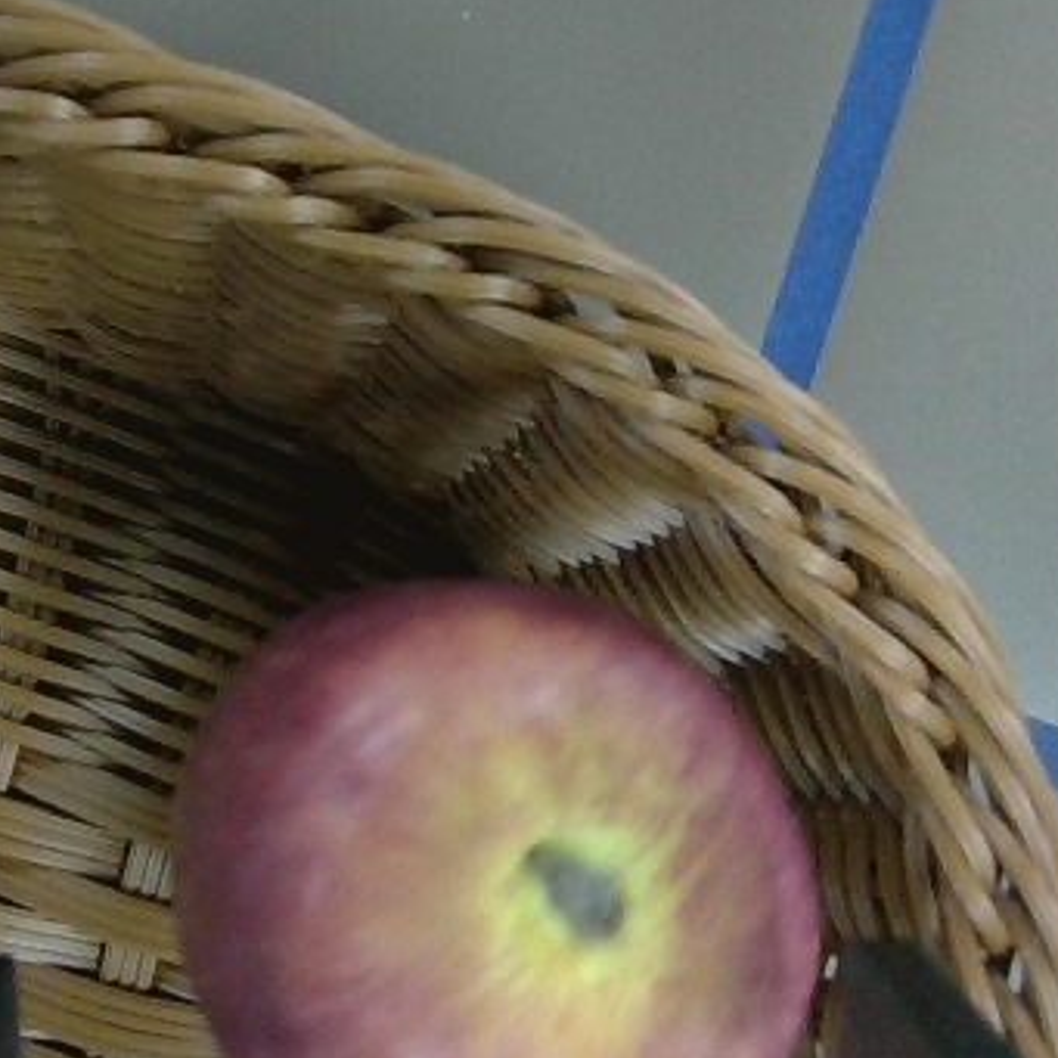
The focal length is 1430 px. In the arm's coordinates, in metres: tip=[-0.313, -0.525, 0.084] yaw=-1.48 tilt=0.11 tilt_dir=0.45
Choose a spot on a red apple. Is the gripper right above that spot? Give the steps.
Red apple: at (501, 892)
Spot straight below the gripper: (424, 984)
Gap right in the picture ~ 0.009 m
Gap up in the picture ~ 0.010 m
Picture right, in the arm's axes = (cos(yaw), sin(yaw)) = (cos(-1.48), sin(-1.48)) = (0.091, -0.996)
Picture up, in the arm's axes = (-sin(yaw), cos(yaw)) = (0.996, 0.091)
Move = gap right * picture right + gap up * picture up = 0.009 * (0.091, -0.996) + 0.010 * (0.996, 0.091) = (0.011, -0.008) m
Goal = tip + move = (-0.313, -0.525) + (0.011, -0.008) = (-0.302, -0.533) m
Length of the move = sqrt(0.011**2 + (-0.008)**2) = 0.014 m
Lined up (within 0.02 m)? 0.014 < 0.02, so yes
